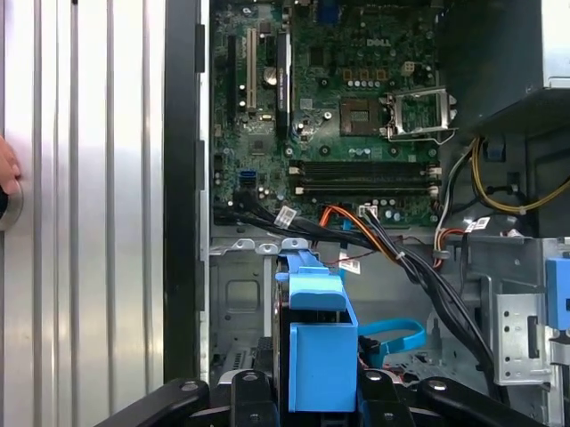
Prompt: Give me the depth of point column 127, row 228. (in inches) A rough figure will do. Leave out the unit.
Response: 15

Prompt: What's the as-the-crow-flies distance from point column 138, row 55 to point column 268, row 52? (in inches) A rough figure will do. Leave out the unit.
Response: 6

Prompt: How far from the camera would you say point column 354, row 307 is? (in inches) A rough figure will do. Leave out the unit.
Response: 16

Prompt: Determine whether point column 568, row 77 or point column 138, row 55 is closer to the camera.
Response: point column 568, row 77

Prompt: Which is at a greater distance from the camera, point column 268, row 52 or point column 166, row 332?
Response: point column 268, row 52

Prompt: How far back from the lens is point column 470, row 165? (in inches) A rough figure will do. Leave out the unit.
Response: 15

